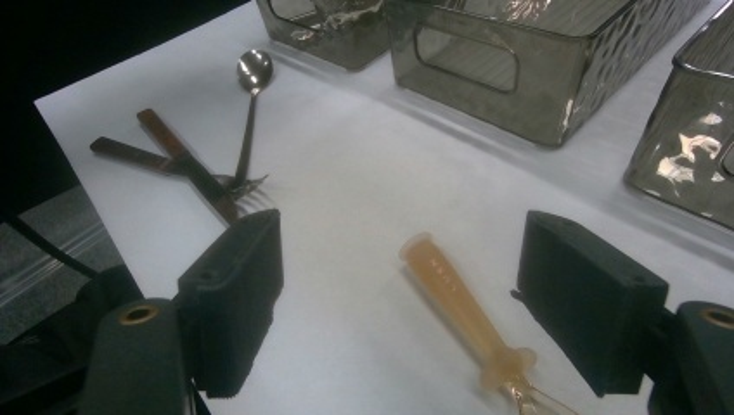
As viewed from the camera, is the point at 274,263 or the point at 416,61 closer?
the point at 274,263

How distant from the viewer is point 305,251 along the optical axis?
8.93 inches

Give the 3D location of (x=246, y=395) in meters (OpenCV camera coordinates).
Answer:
(-0.057, 0.089, 0.178)

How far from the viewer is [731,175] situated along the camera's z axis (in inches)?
6.80

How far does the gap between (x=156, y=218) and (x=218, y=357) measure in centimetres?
23.7

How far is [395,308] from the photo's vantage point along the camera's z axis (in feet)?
0.636

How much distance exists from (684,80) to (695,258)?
3.42 inches

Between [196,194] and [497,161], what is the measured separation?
0.707 ft

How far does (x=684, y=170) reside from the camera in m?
0.187

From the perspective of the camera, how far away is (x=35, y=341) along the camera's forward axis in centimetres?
31.9

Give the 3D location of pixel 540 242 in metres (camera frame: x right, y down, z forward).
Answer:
(0.042, 0.009, 0.090)

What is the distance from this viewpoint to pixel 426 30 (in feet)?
0.849

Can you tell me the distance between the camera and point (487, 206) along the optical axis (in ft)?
0.741

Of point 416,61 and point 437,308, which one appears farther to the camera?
point 416,61

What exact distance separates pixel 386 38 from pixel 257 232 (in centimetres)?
31.7

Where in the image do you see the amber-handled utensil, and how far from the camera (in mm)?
(464, 305), 180 mm

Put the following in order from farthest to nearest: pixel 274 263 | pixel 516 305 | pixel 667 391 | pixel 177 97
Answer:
pixel 177 97, pixel 516 305, pixel 274 263, pixel 667 391

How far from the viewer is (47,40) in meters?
0.982
